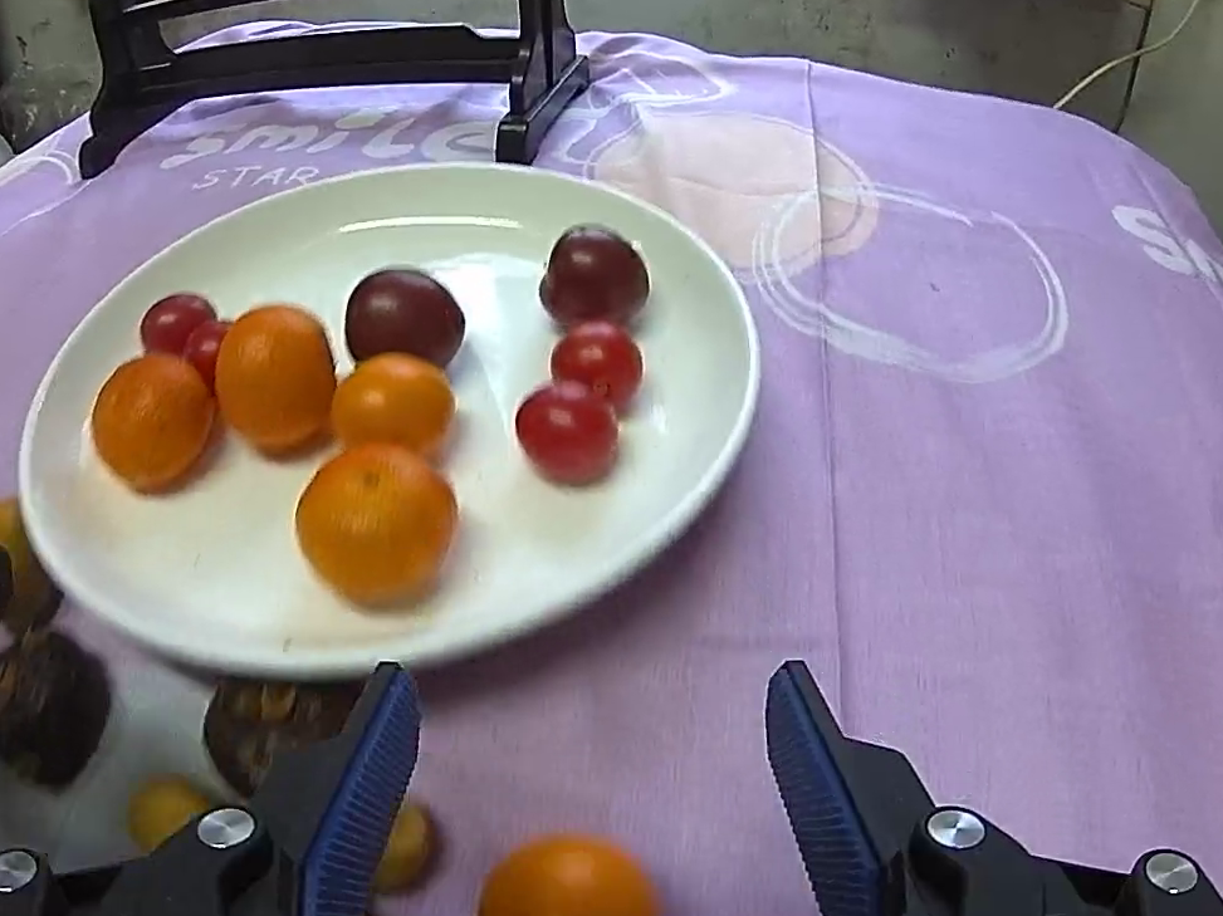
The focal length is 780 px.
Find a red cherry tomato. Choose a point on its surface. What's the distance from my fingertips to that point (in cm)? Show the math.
Where the fingertips would meet: at (601, 695), depth ~ 12.9 cm
Red cherry tomato: at (566, 429), depth ~ 22.3 cm
Ahead = object depth - fingertip depth = 22.3 - 12.9 = 9.4 cm
Right of the fingertips ~ -0.9 cm
Down from the fingertips ~ -5.2 cm
Distance = sqrt(ahead**2 + right**2 + down**2) = sqrt(9.4**2 + (-0.9)**2 + (-5.2)**2) = 10.8 cm
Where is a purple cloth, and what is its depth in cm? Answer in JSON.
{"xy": [1062, 530], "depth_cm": 22.1}
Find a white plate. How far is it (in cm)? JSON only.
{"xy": [196, 571], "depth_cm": 21.1}
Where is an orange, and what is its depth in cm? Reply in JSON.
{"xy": [566, 911], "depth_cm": 13.0}
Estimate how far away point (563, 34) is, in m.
0.43
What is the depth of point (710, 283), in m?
0.27
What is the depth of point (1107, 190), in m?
0.38
